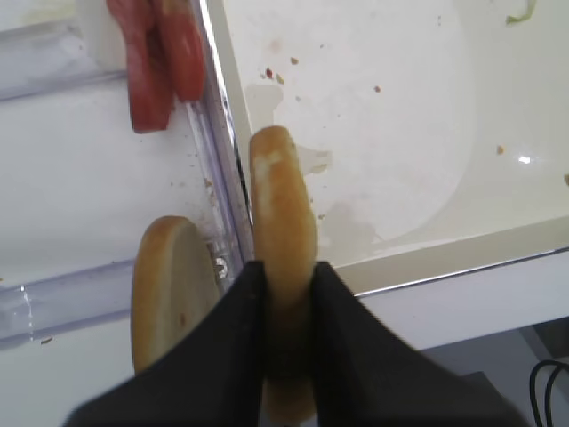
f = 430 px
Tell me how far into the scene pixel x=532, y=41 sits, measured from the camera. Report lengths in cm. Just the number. 25.1
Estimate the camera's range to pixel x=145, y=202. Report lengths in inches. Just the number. 10.0
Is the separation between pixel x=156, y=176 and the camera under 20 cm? Nope.
